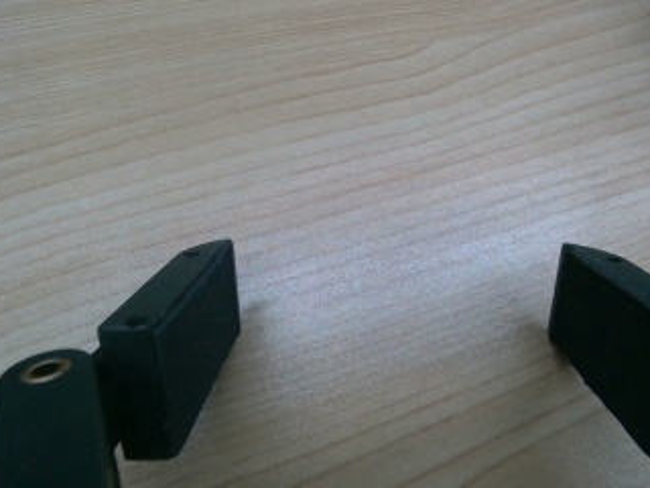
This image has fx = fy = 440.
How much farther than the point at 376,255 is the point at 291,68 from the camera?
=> 1.3 inches
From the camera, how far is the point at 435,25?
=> 6.4 inches
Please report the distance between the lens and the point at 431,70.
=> 6.0 inches
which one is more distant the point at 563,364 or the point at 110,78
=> the point at 110,78
